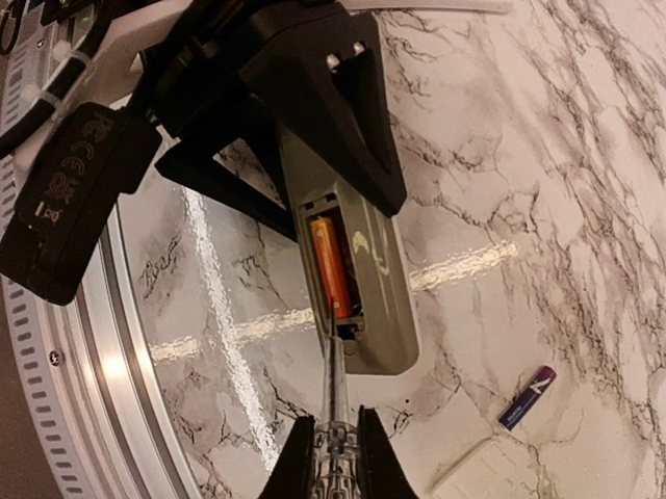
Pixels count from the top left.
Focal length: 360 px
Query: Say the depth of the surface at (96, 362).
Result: 187 mm
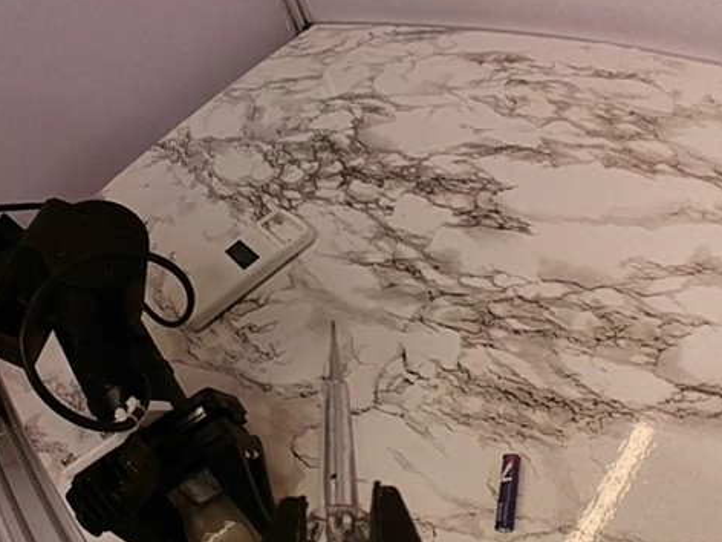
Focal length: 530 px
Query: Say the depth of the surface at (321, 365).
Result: 364 mm
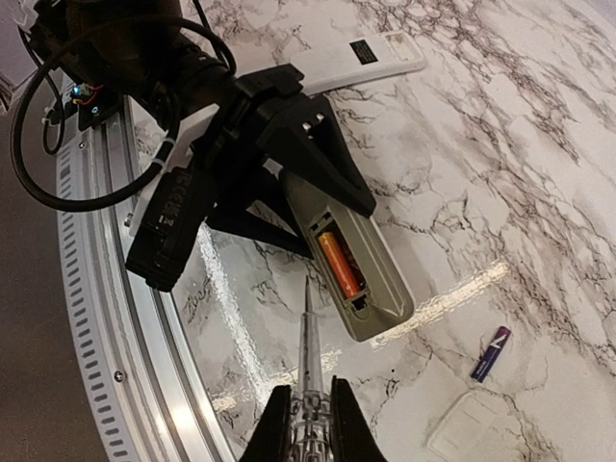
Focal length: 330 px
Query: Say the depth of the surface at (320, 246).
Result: 209 mm
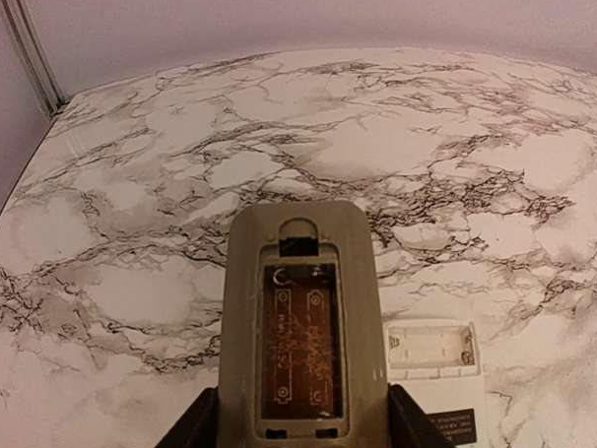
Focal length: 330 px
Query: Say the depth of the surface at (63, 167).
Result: 286 mm
